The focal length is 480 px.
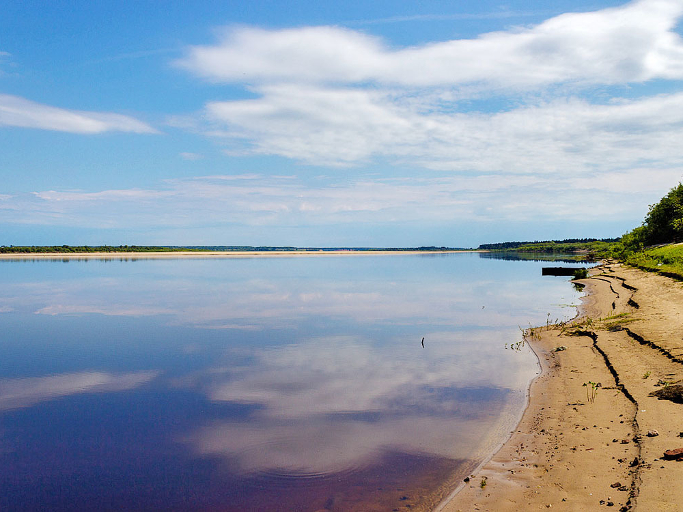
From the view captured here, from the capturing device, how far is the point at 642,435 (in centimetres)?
867

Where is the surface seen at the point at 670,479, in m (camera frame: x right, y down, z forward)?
(4.77, 3.25, 6.84)

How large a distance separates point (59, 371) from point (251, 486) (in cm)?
1116

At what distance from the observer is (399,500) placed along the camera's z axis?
788 centimetres

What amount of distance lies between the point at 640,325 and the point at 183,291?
35.9 m

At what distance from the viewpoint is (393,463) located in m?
9.18

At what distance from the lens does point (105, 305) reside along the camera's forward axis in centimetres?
3312

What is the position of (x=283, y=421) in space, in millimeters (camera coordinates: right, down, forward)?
(-1393, 3963, 11419)

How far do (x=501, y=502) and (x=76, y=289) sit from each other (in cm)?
4675

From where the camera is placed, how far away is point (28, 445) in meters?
10.3

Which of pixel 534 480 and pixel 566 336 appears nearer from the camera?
pixel 534 480

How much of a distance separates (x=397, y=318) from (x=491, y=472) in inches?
733

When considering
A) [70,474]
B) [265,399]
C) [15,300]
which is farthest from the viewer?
[15,300]

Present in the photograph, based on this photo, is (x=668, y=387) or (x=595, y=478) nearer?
(x=595, y=478)

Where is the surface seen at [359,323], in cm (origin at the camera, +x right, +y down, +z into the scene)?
(97, 363, 2535)

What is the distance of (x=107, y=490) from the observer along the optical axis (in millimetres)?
8429

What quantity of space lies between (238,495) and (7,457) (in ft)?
16.8

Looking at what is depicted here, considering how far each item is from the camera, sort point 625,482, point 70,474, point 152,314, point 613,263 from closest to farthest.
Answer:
point 625,482 < point 70,474 < point 152,314 < point 613,263

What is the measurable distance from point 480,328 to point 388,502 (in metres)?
17.3

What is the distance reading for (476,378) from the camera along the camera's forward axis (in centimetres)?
1493

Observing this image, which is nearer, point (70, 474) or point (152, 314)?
point (70, 474)

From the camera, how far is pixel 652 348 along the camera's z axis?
48.1 feet

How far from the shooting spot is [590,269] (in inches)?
2637
